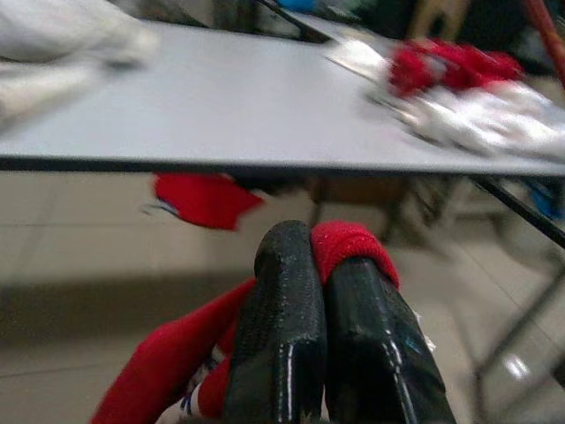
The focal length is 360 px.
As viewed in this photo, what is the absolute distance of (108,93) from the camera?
0.455 meters

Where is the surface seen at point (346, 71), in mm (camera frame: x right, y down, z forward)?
(135, -320, 813)

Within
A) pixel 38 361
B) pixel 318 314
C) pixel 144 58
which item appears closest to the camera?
pixel 318 314

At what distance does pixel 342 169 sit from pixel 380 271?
0.353 meters

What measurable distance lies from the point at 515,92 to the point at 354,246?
2.101 feet

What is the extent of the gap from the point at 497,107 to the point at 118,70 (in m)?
0.582

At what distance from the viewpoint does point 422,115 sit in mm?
522

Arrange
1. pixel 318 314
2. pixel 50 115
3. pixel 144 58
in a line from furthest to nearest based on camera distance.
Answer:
pixel 144 58, pixel 50 115, pixel 318 314

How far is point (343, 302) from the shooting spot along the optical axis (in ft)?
0.209

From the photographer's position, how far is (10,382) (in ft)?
2.597

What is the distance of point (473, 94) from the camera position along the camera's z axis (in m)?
0.582

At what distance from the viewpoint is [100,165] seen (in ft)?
1.101

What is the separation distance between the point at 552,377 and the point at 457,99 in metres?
0.667

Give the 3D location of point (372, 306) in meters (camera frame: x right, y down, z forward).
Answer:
(0.015, 0.016, 0.062)

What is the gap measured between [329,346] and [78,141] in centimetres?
36.7

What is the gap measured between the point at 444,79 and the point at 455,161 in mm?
176

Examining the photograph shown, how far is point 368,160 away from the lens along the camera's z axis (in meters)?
0.438

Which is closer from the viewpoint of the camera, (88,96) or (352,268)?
(352,268)

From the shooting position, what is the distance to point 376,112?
0.591 meters

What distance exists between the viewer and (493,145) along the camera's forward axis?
1.648 ft

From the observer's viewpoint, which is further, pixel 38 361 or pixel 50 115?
pixel 38 361

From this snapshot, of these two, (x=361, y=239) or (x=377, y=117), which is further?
(x=377, y=117)

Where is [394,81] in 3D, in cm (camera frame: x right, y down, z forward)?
(17.8, -21.8, 59.7)
